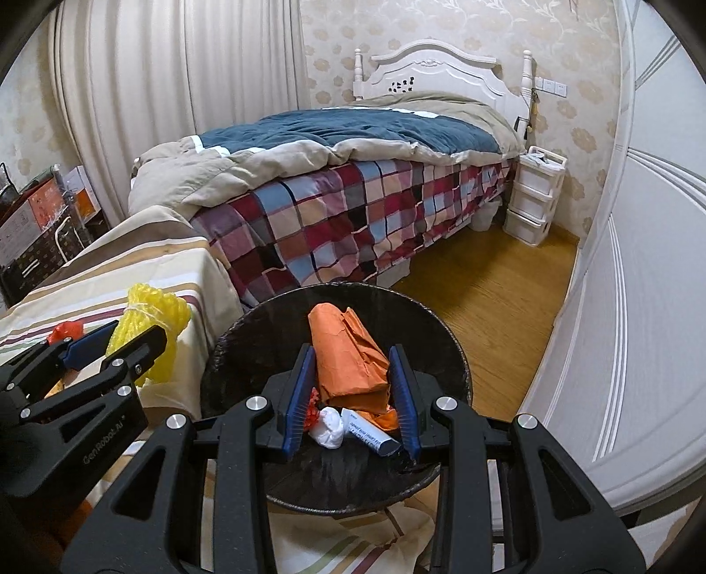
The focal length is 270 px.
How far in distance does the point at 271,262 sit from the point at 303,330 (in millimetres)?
249

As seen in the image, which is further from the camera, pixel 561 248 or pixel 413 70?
pixel 413 70

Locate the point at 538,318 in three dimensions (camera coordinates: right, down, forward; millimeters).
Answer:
(815, 144, 992)

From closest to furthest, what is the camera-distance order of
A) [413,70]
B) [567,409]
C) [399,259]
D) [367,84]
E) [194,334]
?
[194,334], [567,409], [399,259], [413,70], [367,84]

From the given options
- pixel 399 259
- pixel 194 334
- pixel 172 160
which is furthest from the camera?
pixel 399 259

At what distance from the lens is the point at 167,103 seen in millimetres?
1228

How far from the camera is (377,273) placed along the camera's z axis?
82.3cm

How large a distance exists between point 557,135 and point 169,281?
79.52 inches

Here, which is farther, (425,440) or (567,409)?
(567,409)

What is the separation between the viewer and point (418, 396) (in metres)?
0.081

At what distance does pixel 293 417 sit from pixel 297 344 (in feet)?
0.902

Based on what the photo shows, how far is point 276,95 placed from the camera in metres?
1.808

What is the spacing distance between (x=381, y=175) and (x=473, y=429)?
68.8cm

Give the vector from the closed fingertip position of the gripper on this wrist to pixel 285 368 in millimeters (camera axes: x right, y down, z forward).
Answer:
(-89, 70, 205)

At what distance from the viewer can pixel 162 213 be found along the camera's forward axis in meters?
0.311

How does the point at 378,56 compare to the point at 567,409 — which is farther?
the point at 378,56

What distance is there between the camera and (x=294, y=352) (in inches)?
13.39

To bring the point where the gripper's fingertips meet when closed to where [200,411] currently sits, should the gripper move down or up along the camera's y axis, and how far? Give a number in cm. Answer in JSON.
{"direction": "down", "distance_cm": 6.6}

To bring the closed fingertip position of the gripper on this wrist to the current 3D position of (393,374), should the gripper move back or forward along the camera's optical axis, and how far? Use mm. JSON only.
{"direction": "back", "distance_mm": 27}

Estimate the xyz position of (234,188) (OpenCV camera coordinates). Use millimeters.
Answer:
(-217, -177, 443)

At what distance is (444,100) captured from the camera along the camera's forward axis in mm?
1405

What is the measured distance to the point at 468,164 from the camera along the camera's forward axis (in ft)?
3.167

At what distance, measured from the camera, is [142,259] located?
286 mm

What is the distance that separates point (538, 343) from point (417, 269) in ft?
2.161

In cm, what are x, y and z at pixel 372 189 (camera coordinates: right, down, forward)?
(5.0, -24.5, 66.7)

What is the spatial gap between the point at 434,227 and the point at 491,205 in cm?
68.0

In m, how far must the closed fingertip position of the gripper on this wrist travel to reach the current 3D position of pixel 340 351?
0.020
